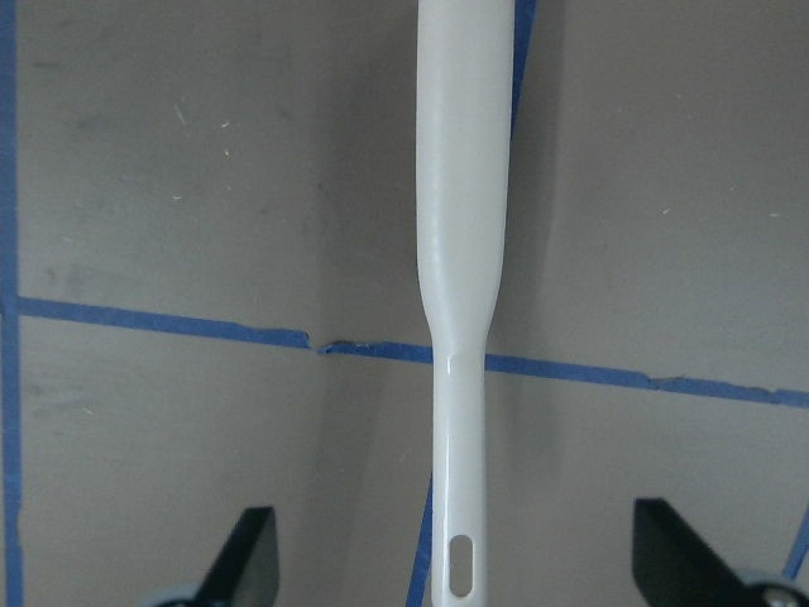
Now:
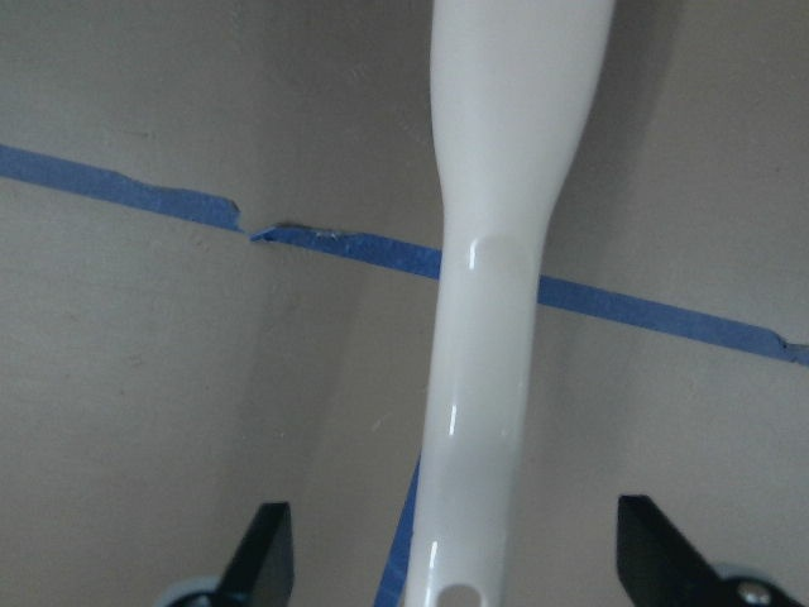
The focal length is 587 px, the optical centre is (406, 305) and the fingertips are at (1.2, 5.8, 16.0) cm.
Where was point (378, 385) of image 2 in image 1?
[400, 432]
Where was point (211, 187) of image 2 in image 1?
[292, 326]
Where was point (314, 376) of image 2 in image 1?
[360, 431]
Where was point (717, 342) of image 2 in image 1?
[607, 382]
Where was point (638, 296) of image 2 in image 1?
[554, 361]
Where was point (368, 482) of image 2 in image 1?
[400, 496]
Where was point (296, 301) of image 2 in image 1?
[346, 387]
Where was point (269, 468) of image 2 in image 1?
[336, 493]
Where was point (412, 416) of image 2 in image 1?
[424, 450]
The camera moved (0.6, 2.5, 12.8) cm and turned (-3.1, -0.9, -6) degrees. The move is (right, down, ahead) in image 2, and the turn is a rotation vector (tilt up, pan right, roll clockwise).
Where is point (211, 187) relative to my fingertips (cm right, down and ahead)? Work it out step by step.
Match in image 1: (292, 326)
Lens distortion: small
Corrected for the turn = (292, 326) rotated by (3.1, 0.9, 6) degrees = (302, 283)
Shift in y = 283 - 187 = 96 px
Pixels from centre = 283 - 305 = -22 px
Depth = (focal length · move down - pixels from centre · move ahead) / shift = (587 · 2.5 - (-22) · 12.8) / 96 = (1467.5 - (-281.6)) / 96 = 1749.1 / 96 = 18.2 cm
Right of the camera = (x - centre x) · depth / focal length = (211 - 406) · 18.2 / 587 = -6.0 cm
Down from the camera = (y - centre y) · depth / focal length = (187 - 305) · 18.2 / 587 = -3.7 cm
Offset = (right, down, depth) - fingertips = (-6.0, -3.7, 18.2) - (1.2, 5.8, 16.0) = (-7.2, -9.5, 2.2) cm
Is that point where the fingertips would close? no
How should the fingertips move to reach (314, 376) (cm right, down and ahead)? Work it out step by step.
Match in image 1: (360, 431)
Lens distortion: small
Corrected for the turn = (360, 431) rotated by (3.1, 0.9, 6) degrees = (359, 393)
Shift in x = 359 - 314 = 45 px
Pixels from centre = 359 - 406 = -47 px
Depth = (focal length · move right - pixels from centre · move ahead) / shift = (587 · 0.6 - (-47) · 12.8) / 45 = (352.2 - (-601.6)) / 45 = 953.8 / 45 = 21.2 cm
Right of the camera = (x - centre x) · depth / focal length = (314 - 406) · 21.2 / 587 = -3.3 cm
Down from the camera = (y - centre y) · depth / focal length = (376 - 305) · 21.2 / 587 = 2.6 cm
Offset = (right, down, depth) - fingertips = (-3.3, 2.6, 21.2) - (1.2, 5.8, 16.0) = (-4.5, -3.2, 5.2) cm
Is that point where the fingertips would close? no
